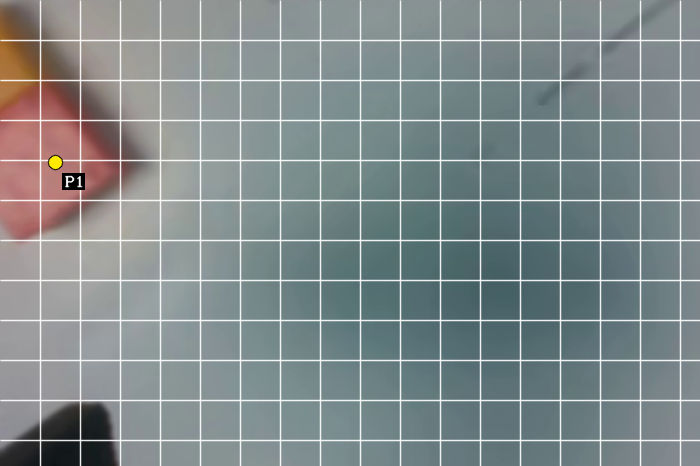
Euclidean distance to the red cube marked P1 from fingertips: 0.19 m.
